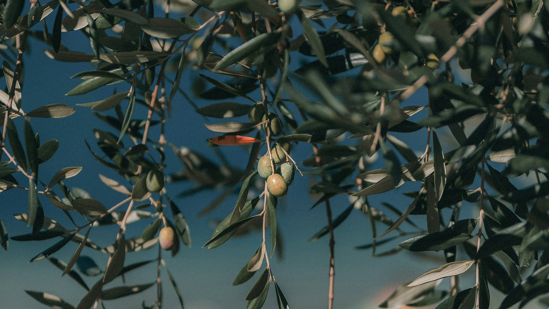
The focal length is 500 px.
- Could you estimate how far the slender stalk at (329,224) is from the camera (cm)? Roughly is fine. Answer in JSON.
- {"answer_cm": 50}
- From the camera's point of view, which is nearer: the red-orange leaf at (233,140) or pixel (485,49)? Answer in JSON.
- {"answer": "pixel (485,49)"}
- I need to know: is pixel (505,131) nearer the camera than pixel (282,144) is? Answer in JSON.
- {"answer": true}
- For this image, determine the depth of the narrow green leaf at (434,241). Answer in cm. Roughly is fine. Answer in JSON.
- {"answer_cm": 37}
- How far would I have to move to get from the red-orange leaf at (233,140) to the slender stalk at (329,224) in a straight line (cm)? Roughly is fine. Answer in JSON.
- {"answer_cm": 15}
